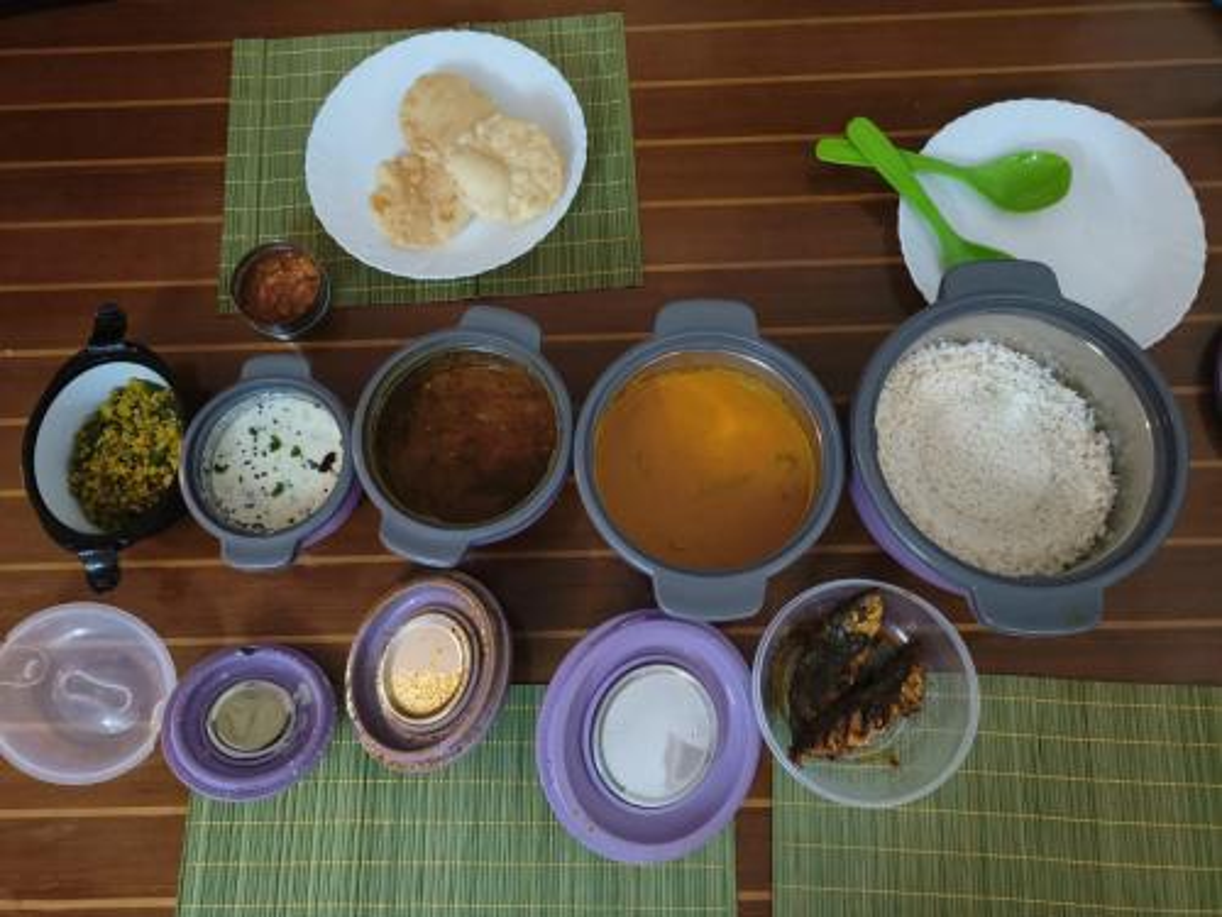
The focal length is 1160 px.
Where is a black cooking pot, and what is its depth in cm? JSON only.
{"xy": [59, 438], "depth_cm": 98.6}
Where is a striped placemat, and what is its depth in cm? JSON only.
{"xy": [316, 72], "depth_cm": 116.0}
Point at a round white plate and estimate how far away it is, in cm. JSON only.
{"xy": [1083, 231], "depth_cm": 102.3}
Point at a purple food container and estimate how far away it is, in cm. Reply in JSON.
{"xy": [1113, 399], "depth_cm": 89.6}
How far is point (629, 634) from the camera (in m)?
0.931
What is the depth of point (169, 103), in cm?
115.9
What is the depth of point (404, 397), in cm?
94.0
